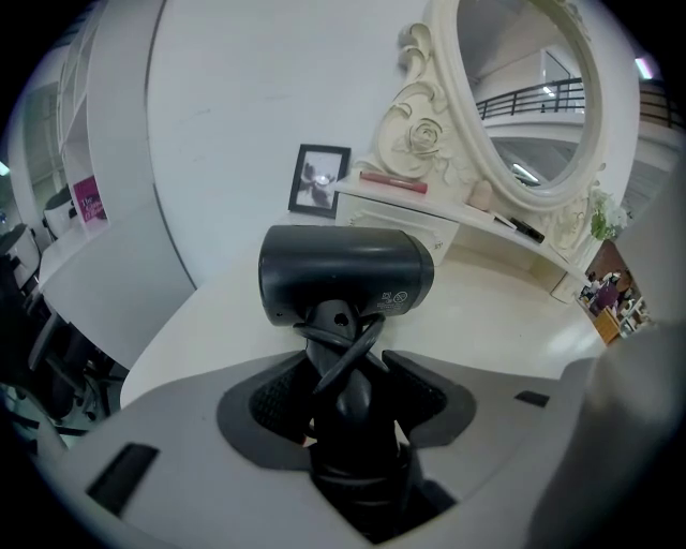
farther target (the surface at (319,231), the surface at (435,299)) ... The surface at (435,299).
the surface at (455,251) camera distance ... 29.9 centimetres.
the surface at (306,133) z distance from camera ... 27.7 centimetres.
